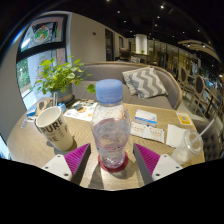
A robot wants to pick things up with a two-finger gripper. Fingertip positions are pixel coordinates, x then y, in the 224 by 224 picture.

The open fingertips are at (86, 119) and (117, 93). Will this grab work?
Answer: Yes

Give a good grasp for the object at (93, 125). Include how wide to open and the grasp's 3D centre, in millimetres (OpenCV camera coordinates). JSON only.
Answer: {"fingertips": [[87, 111], [133, 109]], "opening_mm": 56, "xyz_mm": [-2, -2, 105]}

